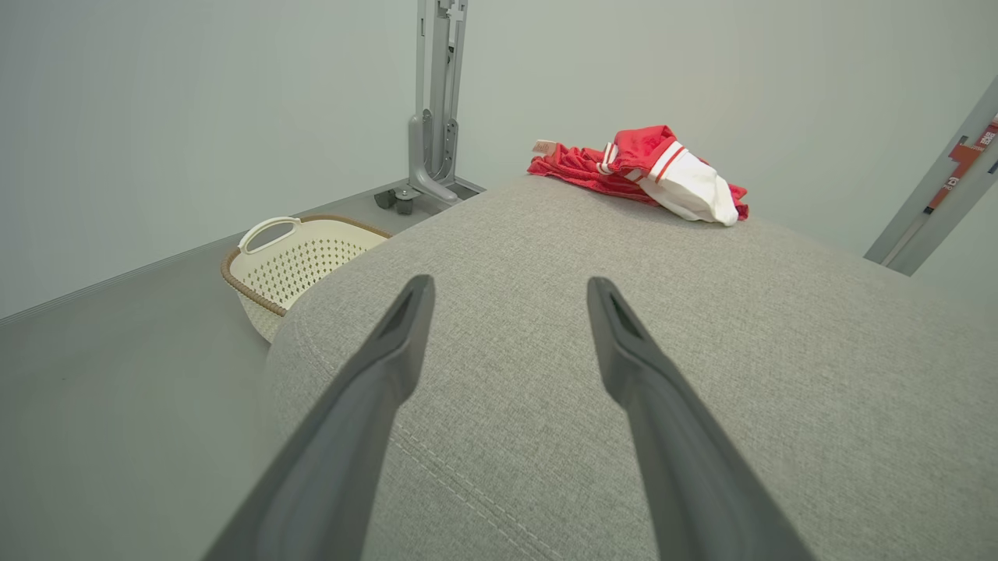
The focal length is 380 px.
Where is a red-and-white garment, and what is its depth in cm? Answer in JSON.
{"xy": [645, 170], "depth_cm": 37.0}
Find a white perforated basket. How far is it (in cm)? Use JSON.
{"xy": [271, 271], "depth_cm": 65.9}
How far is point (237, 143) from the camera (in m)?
0.654
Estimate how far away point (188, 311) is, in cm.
62.4
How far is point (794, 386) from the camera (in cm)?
23.6
